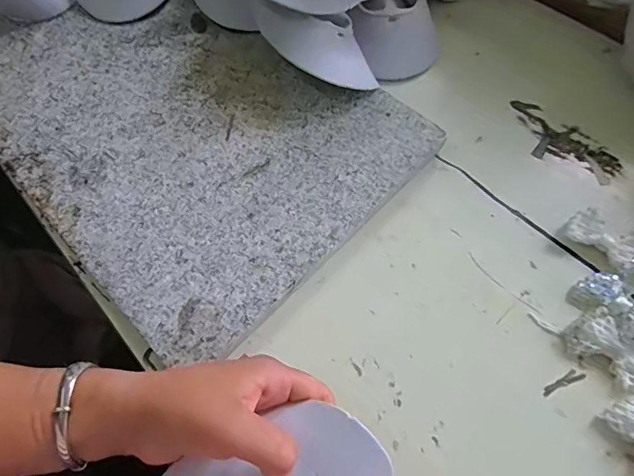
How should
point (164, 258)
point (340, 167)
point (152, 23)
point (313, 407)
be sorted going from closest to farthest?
point (313, 407) → point (164, 258) → point (340, 167) → point (152, 23)

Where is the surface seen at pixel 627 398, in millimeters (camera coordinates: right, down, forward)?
(204, 107, 349)

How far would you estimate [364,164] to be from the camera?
15.27 inches

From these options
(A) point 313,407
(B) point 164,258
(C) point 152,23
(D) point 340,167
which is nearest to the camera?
(A) point 313,407

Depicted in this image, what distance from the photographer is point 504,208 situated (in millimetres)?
407

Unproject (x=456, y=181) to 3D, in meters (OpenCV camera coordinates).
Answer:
(0.119, -0.051, 0.417)

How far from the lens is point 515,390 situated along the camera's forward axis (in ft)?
1.15

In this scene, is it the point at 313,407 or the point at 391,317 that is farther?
the point at 391,317

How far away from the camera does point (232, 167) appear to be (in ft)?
1.25

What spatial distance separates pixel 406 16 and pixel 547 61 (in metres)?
0.15

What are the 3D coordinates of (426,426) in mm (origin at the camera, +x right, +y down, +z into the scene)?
(72, 130, 334)

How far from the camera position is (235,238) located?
1.161ft

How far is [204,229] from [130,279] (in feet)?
0.23

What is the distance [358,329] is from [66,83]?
1.210 feet

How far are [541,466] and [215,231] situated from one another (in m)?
0.28

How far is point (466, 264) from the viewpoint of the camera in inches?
15.25

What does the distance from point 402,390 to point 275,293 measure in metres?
0.11

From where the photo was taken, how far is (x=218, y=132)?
39.3 centimetres

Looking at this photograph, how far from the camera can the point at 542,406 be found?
0.35 meters

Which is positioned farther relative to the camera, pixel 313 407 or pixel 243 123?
pixel 243 123

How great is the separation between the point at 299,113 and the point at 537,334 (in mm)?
257

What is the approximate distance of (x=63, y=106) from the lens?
39.7cm

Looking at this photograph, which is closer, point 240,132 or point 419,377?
point 419,377
